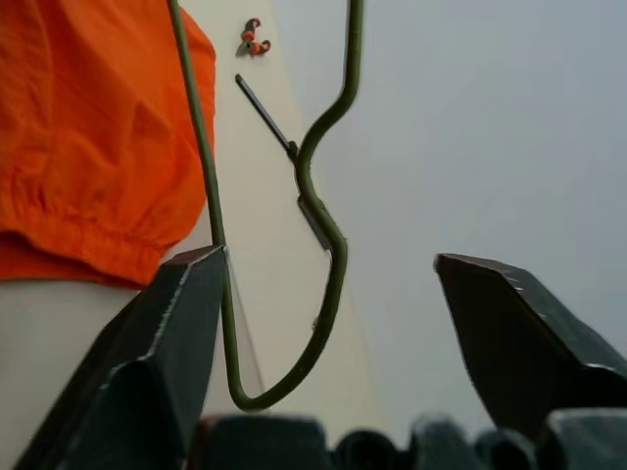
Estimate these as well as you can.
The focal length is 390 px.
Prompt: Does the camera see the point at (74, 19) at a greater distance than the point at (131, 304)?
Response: yep

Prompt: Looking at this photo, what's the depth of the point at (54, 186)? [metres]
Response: 0.219m

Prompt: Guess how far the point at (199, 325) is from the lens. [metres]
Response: 0.077m

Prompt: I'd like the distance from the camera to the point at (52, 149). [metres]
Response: 0.224m

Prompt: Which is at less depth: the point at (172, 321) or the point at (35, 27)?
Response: the point at (172, 321)

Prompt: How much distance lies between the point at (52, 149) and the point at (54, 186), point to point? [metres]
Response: 0.023m

